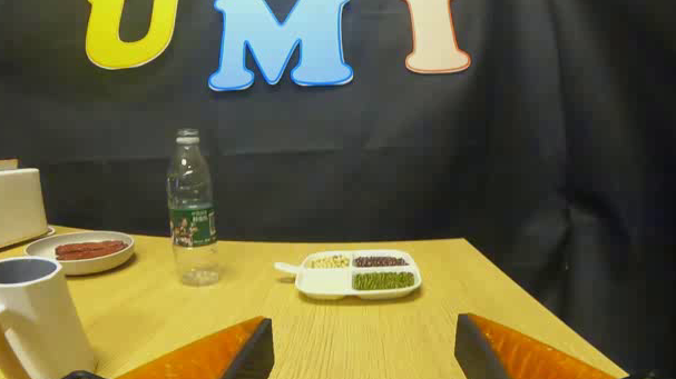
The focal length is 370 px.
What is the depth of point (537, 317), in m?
0.319
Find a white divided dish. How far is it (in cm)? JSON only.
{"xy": [323, 282], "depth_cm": 39.5}
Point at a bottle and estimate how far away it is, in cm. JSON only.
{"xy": [189, 177], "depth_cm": 44.7}
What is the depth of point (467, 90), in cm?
85.9
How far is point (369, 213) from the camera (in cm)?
86.0
